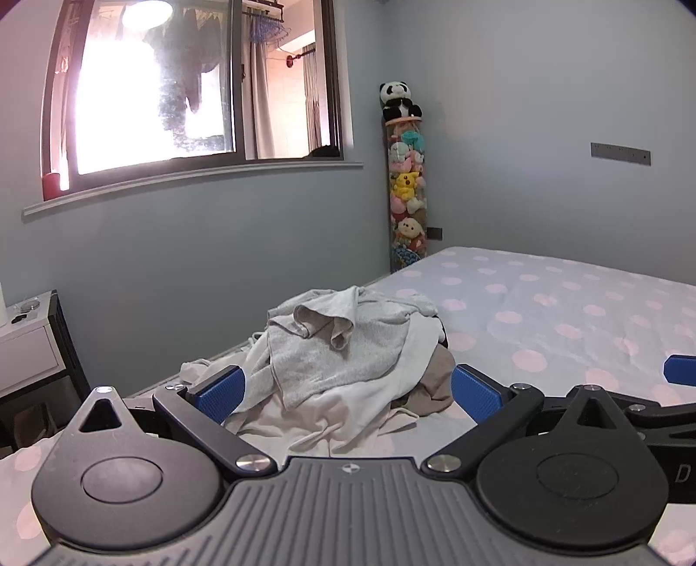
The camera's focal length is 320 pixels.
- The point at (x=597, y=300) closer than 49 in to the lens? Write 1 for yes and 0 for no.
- 1
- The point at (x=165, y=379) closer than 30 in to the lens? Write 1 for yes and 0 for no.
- 0
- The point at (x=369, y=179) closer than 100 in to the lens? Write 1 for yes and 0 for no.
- 1
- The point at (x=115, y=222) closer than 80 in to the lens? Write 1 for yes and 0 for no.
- 1
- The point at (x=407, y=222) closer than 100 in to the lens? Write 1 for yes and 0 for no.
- 1
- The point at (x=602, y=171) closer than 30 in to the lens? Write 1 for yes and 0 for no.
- 0
